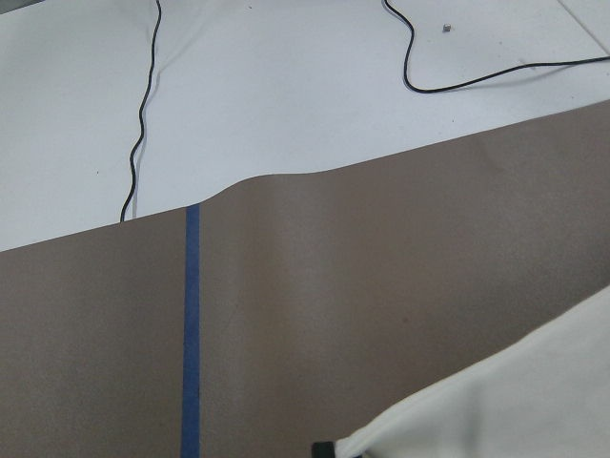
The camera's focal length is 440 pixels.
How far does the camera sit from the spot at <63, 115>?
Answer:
around 60.9 centimetres
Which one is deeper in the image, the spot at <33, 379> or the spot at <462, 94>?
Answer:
the spot at <462, 94>
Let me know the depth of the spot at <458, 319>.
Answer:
around 23.2 centimetres
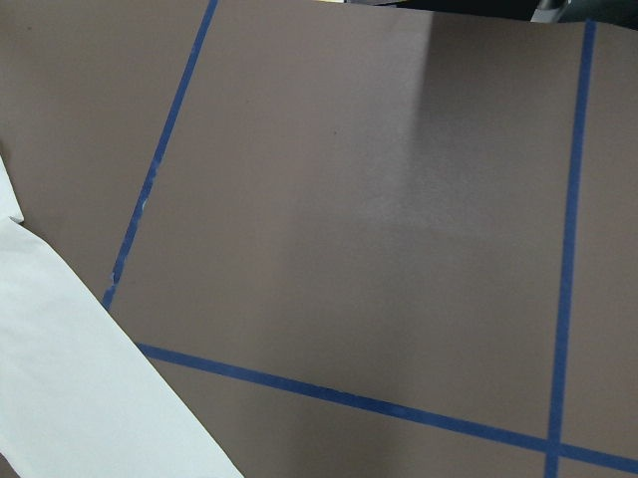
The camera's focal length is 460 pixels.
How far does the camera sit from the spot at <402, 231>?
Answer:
around 41.9 centimetres
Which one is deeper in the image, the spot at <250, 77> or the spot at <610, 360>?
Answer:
the spot at <250, 77>
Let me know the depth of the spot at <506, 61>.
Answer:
around 45.8 centimetres
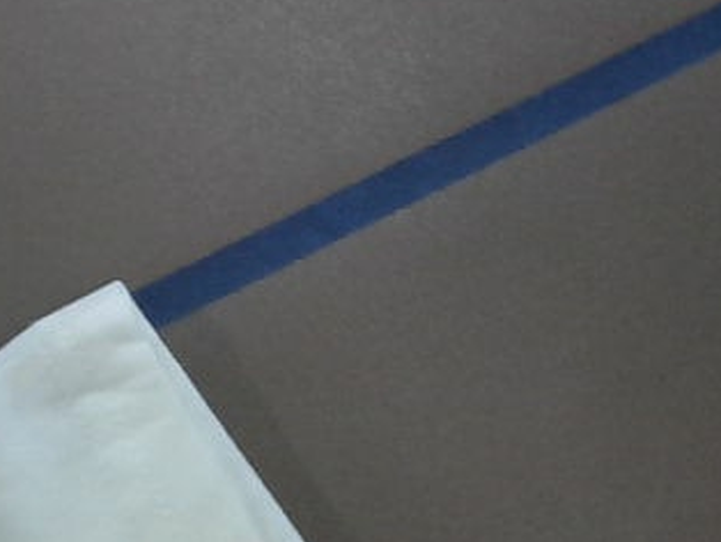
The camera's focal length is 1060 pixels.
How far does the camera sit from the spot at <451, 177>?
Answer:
around 23.0 centimetres
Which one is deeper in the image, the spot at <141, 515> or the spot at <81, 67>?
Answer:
the spot at <81, 67>
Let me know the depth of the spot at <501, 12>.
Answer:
around 24.5 centimetres
